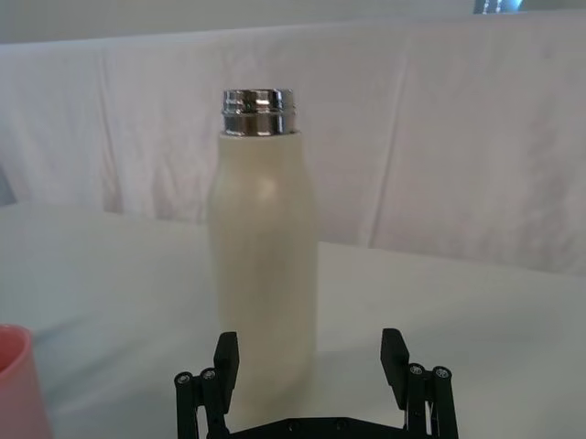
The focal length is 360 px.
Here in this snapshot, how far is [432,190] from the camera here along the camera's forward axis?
0.516 metres

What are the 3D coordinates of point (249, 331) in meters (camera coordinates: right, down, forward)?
(-0.028, 0.064, 0.215)

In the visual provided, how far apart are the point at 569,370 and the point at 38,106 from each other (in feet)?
3.069

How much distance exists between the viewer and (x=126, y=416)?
10.39 inches

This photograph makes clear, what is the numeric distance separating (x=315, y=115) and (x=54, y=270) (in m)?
0.420

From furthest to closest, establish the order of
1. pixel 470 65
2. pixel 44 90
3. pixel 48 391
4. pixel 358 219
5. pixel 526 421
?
1. pixel 44 90
2. pixel 358 219
3. pixel 470 65
4. pixel 48 391
5. pixel 526 421

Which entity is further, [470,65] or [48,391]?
[470,65]

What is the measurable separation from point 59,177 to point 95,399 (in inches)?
25.76

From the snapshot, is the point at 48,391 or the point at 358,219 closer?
the point at 48,391

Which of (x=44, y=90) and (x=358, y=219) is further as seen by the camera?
(x=44, y=90)

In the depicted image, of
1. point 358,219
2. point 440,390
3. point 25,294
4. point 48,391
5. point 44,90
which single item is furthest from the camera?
point 44,90

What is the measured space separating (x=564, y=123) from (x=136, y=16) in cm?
89.6

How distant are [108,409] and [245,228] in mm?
196

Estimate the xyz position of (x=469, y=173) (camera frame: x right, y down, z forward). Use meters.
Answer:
(0.238, -0.072, 0.493)

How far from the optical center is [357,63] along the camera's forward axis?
1.617 feet

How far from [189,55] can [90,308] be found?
16.33 inches

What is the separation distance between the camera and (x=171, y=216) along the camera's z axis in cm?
70.7

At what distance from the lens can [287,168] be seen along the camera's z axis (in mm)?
191

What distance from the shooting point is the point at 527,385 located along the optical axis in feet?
0.948

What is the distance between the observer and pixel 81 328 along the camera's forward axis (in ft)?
1.179

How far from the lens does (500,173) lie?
48.2cm

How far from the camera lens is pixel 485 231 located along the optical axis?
20.22 inches

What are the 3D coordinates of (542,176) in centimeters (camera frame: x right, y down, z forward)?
(32.3, -6.4, 46.9)
